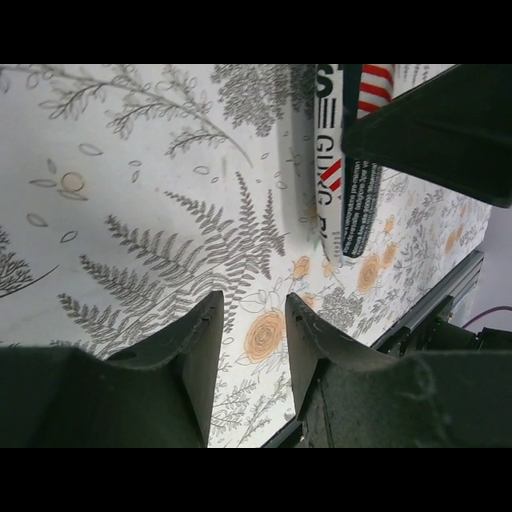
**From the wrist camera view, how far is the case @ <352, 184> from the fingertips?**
84 millimeters

